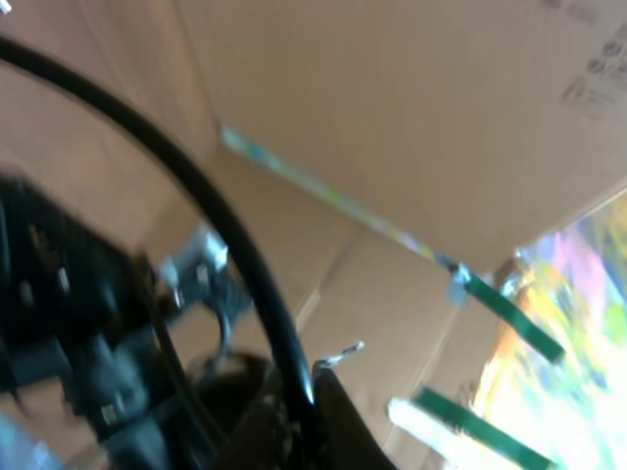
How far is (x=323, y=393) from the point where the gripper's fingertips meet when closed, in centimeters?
2.0

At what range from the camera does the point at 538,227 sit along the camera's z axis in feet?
2.39

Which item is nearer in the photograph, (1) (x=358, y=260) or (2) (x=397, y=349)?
(2) (x=397, y=349)

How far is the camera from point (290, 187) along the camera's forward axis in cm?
111.2

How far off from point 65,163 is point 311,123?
44.6 cm

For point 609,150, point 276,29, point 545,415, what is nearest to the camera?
point 609,150

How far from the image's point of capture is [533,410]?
0.94 m

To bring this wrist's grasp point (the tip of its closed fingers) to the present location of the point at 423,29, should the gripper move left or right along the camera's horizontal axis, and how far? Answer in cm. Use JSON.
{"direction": "right", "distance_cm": 13.9}

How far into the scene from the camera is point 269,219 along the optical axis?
1.08 m

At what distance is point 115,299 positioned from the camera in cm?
23.5

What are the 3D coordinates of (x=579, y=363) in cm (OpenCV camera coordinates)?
(61.0, 29.6, 97.2)

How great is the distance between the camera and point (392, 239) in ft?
3.51

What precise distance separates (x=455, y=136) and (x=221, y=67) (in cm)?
48.4

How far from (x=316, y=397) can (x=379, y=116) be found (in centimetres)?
69.0

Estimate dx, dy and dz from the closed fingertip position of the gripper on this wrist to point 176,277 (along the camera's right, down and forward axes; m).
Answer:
(-0.075, -0.010, 0.143)

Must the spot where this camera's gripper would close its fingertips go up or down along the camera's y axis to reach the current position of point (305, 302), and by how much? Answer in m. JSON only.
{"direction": "down", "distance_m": 0.127}

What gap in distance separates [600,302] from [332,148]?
2.466 ft

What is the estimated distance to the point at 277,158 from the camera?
107.4cm

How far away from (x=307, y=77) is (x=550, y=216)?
1.523 feet

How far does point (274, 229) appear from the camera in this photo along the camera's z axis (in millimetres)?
1074

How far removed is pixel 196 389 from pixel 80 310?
8.3 cm

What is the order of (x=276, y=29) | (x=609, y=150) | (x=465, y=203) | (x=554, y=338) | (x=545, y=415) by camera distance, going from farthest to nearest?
(x=554, y=338)
(x=545, y=415)
(x=465, y=203)
(x=276, y=29)
(x=609, y=150)

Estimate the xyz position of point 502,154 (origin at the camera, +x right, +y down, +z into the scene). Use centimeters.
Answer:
(28.1, -12.0, 63.4)

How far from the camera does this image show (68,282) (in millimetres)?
226

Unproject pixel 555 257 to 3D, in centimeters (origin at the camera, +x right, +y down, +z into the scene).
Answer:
(60.8, 5.7, 106.7)

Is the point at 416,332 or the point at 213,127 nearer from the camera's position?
the point at 416,332
